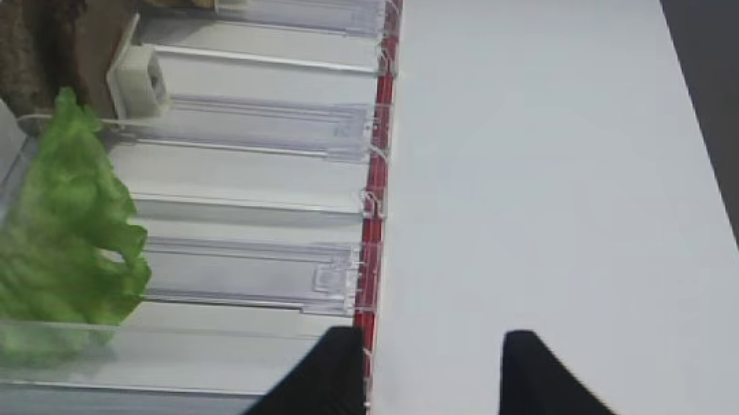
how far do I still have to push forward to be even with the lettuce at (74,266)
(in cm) 15.2 cm
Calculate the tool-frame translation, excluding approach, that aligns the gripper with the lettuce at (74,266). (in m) left by 0.152 m, down by 0.052 m
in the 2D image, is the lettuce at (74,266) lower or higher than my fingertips higher
